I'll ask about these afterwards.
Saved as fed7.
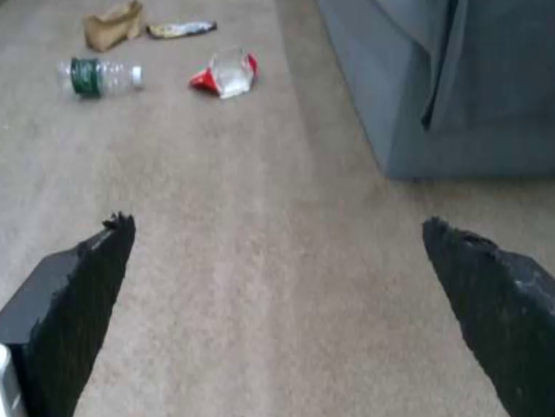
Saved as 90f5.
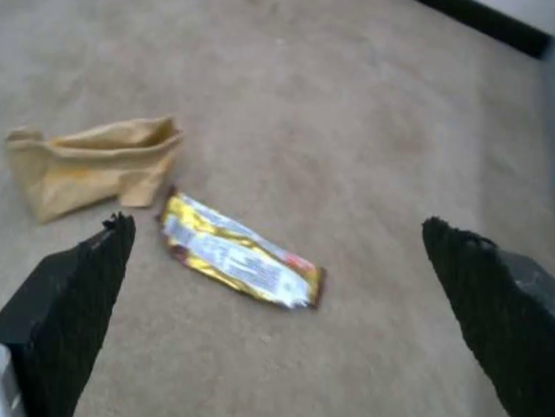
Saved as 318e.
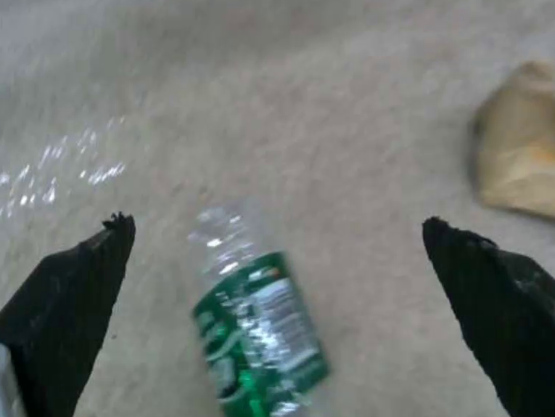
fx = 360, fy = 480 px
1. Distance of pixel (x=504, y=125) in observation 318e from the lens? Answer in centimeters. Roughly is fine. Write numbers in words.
Twenty-six centimetres.
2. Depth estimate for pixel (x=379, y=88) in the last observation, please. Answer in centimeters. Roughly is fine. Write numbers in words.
Thirty-two centimetres.
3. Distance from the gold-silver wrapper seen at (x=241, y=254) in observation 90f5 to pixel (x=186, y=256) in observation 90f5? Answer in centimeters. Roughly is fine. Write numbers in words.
Six centimetres.
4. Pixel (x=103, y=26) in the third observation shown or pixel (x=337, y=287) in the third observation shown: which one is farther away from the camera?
Pixel (x=103, y=26) in the third observation shown.
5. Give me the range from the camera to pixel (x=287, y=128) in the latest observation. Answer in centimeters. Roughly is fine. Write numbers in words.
Thirty centimetres.
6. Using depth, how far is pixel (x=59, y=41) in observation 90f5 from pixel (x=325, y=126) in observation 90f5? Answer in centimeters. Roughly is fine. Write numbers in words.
Forty-five centimetres.
